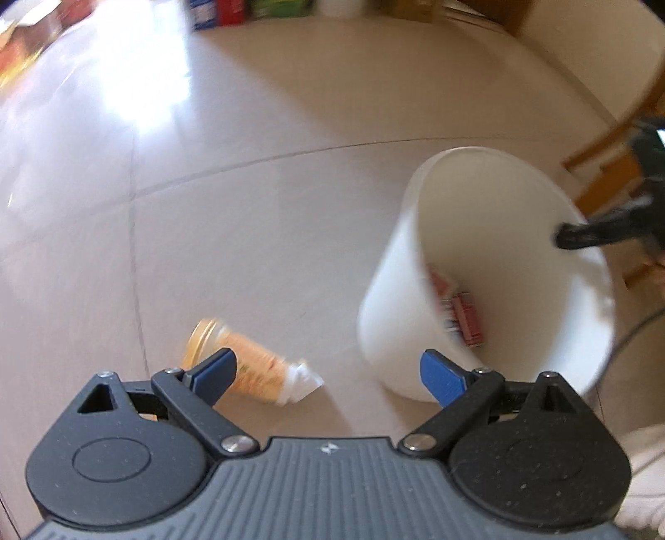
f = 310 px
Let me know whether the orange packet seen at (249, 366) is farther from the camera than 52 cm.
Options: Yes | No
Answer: No
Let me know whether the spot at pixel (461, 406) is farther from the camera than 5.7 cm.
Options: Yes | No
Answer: Yes
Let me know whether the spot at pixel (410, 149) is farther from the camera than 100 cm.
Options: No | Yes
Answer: No
